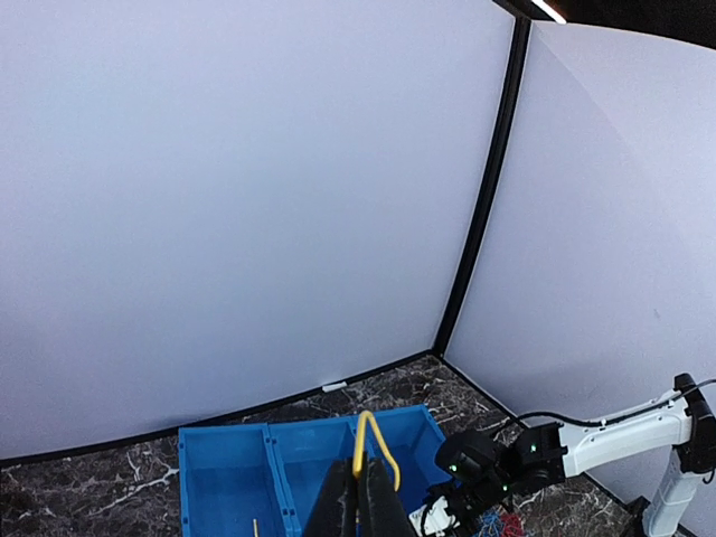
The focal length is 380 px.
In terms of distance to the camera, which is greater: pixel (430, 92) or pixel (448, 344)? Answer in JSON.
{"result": "pixel (448, 344)"}
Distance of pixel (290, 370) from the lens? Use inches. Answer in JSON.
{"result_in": 32.5}
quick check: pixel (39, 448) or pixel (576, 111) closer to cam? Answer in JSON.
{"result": "pixel (39, 448)"}
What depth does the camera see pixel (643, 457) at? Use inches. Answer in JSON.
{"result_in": 24.4}
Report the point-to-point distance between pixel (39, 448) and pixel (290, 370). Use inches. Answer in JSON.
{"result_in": 22.8}
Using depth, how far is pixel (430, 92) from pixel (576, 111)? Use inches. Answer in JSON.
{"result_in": 13.5}
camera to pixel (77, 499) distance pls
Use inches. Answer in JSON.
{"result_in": 18.5}
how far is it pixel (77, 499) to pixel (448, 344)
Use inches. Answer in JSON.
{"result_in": 40.5}
